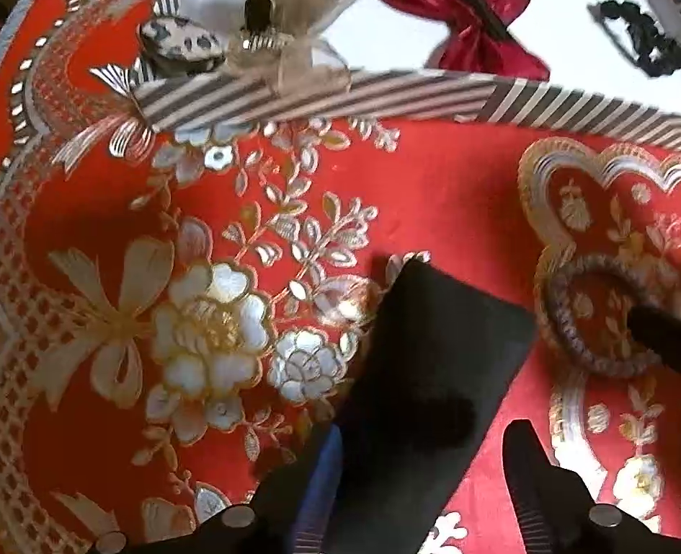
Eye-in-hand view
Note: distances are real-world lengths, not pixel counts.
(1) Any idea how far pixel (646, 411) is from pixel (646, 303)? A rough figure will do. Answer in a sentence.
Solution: Measured in 3D, the distance from pixel (646, 411) to pixel (646, 303) is 51 mm.
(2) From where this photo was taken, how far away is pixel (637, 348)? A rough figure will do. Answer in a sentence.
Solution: The camera sees pixel (637, 348) at a depth of 167 mm.
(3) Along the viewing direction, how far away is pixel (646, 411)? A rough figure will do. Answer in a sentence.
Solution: In this image, the depth of pixel (646, 411) is roughly 159 mm.
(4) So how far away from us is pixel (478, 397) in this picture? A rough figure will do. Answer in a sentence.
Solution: The camera sees pixel (478, 397) at a depth of 135 mm.
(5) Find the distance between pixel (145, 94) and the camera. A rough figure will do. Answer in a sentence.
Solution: Measured from the camera, pixel (145, 94) is 154 mm away.
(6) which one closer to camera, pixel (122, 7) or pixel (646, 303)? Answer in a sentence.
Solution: Of pixel (122, 7) and pixel (646, 303), the lower depth value goes to pixel (646, 303).
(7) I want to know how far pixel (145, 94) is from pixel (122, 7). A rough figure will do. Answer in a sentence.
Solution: In the real scene, pixel (145, 94) and pixel (122, 7) are separated by 122 mm, point to point.
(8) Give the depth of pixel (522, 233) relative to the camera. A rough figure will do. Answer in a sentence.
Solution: The depth of pixel (522, 233) is 179 mm.
